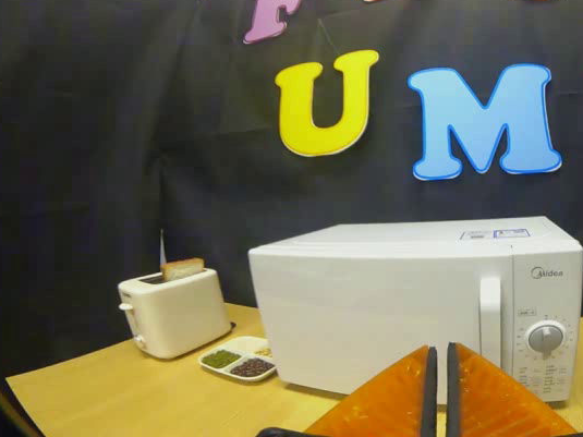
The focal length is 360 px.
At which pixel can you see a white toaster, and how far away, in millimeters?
(173, 312), 651 millimeters

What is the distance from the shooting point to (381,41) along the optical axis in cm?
82.0

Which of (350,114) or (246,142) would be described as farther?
(246,142)

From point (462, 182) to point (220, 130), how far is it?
74.8 cm

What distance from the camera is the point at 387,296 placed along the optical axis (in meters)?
0.358

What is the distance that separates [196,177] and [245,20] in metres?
0.634

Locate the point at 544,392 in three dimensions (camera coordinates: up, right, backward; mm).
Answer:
(-238, 254, -282)

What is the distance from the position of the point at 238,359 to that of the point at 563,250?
1.815ft

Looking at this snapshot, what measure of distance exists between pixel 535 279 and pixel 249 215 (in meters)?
0.828

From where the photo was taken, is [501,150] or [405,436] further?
[501,150]

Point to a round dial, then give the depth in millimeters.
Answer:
[546, 338], 269 millimeters

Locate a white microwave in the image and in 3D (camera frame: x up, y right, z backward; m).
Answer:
[395,304], at (-0.105, 0.103, -0.355)

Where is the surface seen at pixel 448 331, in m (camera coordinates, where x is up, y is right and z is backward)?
(-0.138, 0.153, -0.328)

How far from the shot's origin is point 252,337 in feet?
2.306

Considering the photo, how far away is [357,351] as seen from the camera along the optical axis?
395 mm

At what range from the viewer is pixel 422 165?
749 mm

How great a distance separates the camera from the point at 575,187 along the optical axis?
0.560m

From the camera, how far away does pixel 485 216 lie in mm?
676

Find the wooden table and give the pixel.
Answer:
(111, 422)

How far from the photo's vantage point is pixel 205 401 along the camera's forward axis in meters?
0.470

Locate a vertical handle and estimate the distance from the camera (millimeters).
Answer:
(490, 317), 287 millimeters

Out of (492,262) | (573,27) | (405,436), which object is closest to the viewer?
(405,436)
